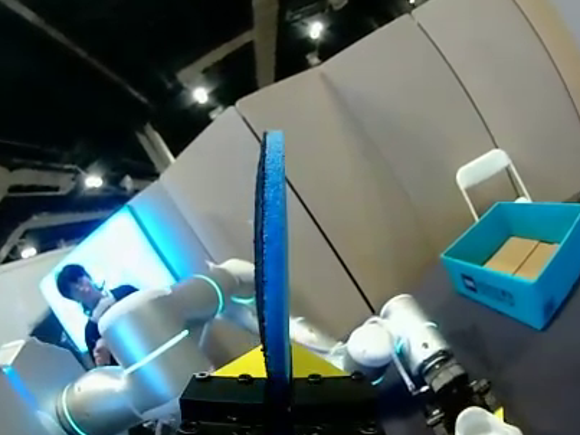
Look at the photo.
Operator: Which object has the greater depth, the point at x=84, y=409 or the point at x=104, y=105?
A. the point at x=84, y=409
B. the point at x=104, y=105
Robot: B
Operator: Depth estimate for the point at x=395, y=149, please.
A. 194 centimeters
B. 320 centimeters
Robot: A
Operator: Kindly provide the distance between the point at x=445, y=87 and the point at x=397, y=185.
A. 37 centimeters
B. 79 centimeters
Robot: B
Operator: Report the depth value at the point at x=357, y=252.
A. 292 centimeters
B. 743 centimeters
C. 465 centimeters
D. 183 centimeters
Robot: D
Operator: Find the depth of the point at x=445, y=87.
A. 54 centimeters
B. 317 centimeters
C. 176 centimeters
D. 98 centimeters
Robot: C
